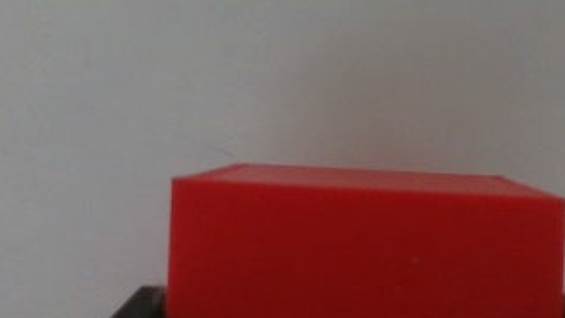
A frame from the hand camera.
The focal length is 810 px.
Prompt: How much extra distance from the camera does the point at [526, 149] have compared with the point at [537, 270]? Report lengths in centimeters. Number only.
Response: 6.5

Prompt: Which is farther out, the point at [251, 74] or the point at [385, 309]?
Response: point at [251, 74]

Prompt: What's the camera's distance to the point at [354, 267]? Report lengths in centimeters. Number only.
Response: 10.6

